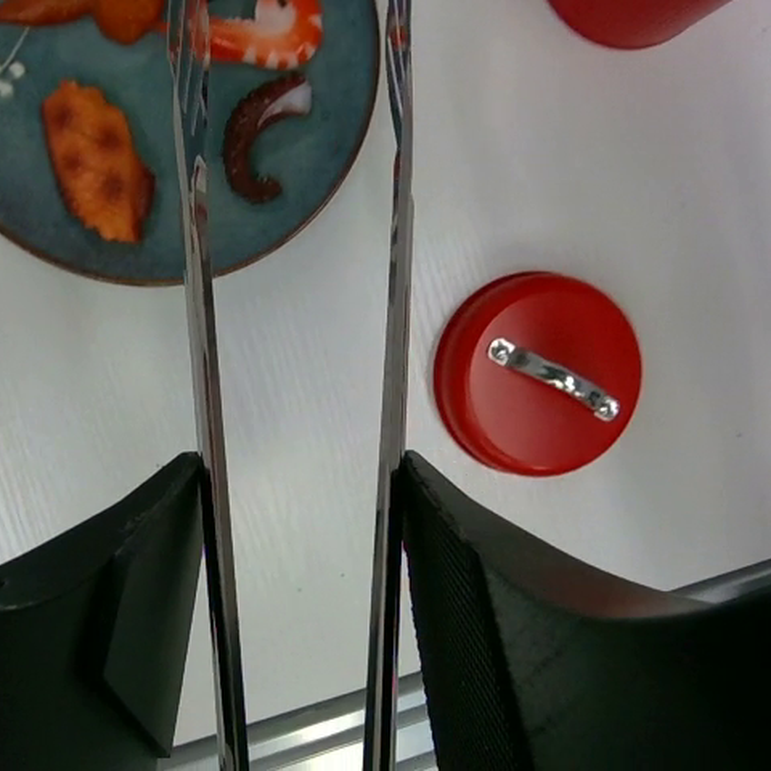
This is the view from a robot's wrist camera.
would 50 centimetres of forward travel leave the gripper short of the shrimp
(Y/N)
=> N.
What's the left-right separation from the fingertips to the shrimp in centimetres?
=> 1.0 centimetres to the left.
